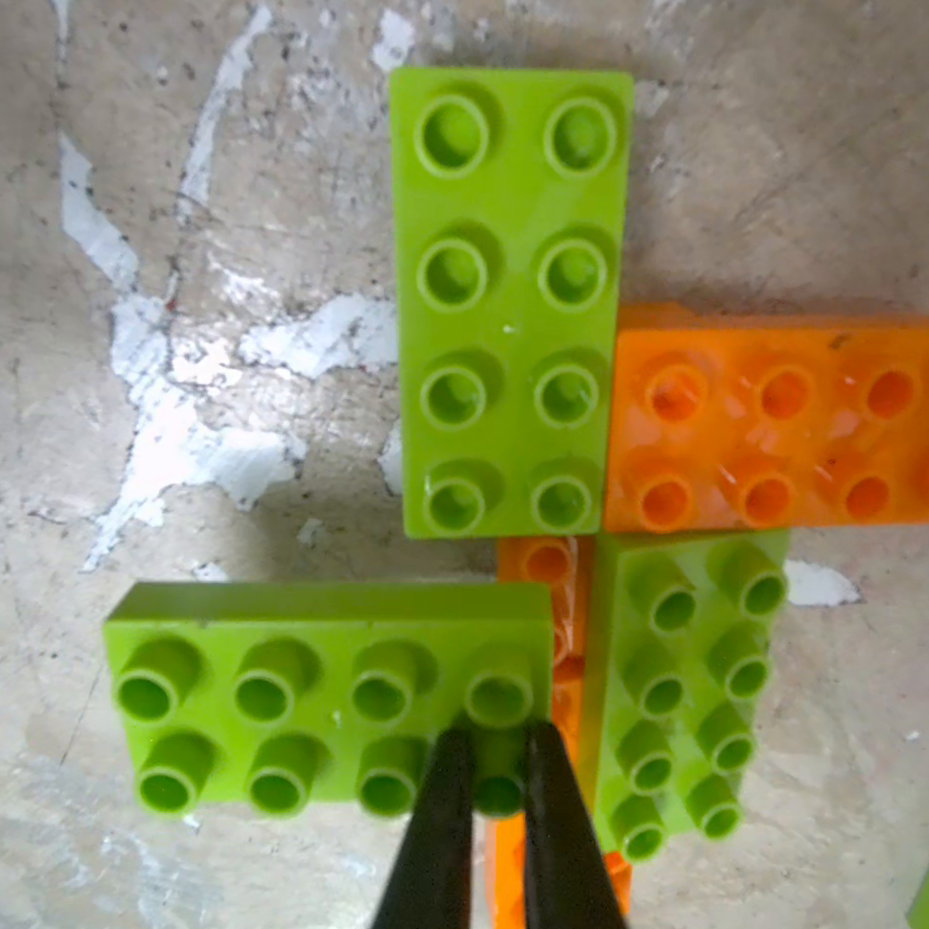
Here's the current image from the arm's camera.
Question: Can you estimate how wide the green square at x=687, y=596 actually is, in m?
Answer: 0.029 meters

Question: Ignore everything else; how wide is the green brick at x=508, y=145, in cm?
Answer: 3.1 centimeters

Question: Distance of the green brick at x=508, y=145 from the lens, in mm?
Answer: 84 millimeters

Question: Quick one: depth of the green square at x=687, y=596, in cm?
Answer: 10.3 centimeters

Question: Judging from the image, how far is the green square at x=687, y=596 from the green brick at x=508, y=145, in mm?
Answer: 70 millimeters

